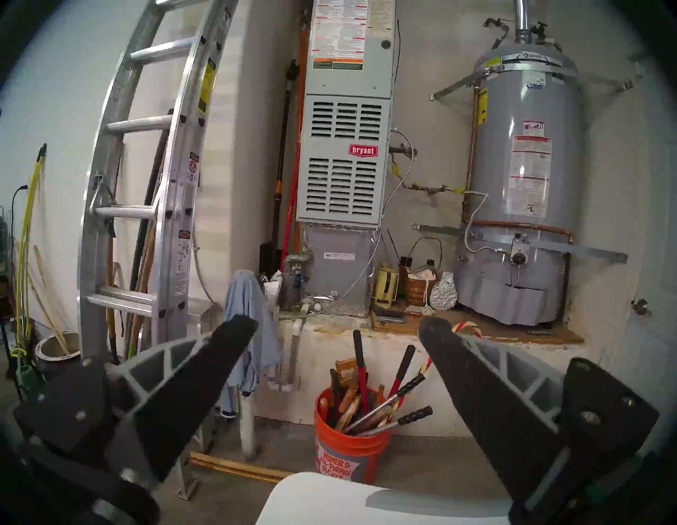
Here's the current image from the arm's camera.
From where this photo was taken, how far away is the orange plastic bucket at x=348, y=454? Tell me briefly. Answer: About 85.0 cm from the camera.
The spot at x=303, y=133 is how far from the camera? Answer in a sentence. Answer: I'd say 100.8 cm.
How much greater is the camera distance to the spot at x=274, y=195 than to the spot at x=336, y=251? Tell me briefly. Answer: About 26.8 cm further away.
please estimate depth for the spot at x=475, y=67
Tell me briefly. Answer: Somewhere near 126.4 cm.
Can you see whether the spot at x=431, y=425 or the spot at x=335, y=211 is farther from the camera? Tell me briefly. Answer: Probably the spot at x=431, y=425.
